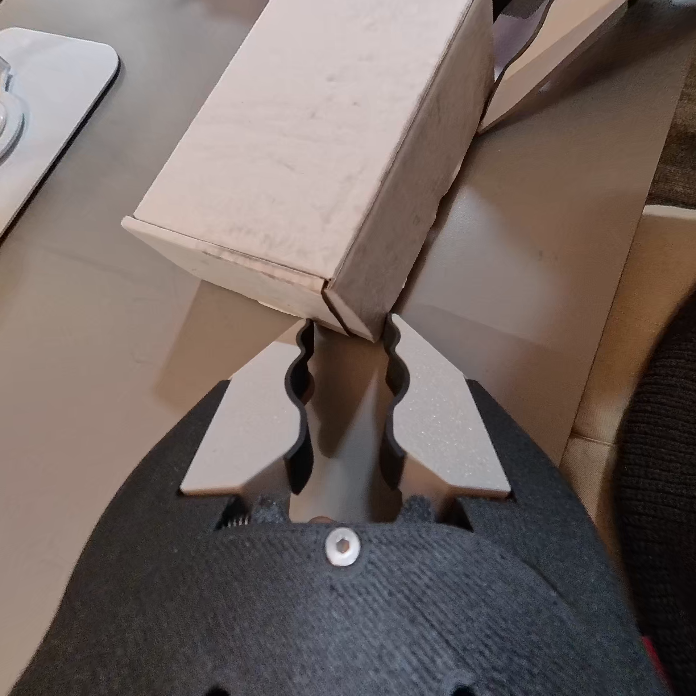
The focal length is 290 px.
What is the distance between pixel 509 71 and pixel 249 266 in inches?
6.37

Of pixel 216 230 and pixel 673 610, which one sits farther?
pixel 673 610

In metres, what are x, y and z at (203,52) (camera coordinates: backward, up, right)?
(-0.228, 0.231, -0.113)

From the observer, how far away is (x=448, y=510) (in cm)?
6.5

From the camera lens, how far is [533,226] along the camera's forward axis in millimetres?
156

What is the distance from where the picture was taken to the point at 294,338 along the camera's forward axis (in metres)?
0.12

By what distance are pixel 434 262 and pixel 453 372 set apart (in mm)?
84

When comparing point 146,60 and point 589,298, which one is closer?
point 589,298

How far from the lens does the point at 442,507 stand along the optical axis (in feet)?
0.21

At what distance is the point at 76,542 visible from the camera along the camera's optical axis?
5.99 inches

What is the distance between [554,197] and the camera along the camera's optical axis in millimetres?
158

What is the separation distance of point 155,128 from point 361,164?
207mm

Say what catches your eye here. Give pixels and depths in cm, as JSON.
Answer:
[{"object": "closed white mailer box", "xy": [312, 162], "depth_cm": 11.2}, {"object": "grey worktop", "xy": [75, 339], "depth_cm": 18.3}]

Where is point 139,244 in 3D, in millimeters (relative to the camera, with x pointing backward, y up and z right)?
(-193, 69, -138)

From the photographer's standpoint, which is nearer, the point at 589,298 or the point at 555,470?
the point at 555,470

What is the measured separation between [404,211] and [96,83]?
0.29 meters

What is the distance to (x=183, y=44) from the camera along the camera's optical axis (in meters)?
0.23

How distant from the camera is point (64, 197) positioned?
21.4 centimetres
